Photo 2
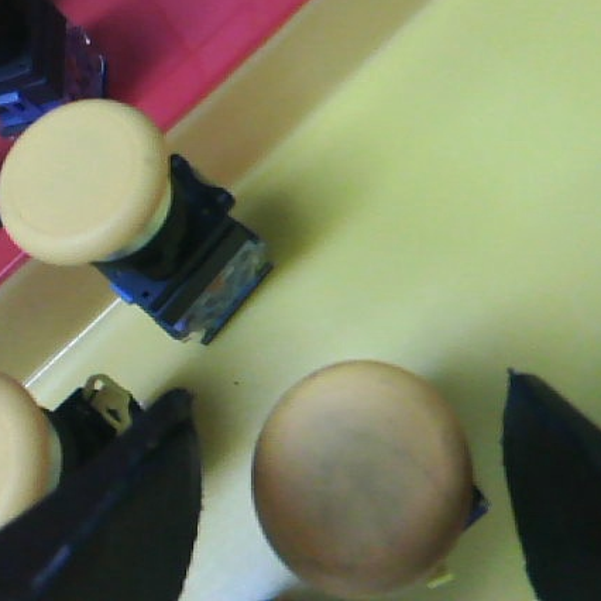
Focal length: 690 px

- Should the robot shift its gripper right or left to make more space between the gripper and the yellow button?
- right
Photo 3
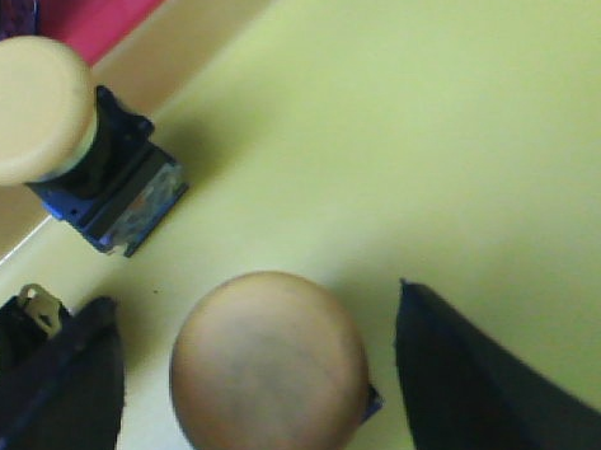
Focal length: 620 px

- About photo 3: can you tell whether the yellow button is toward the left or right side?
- left
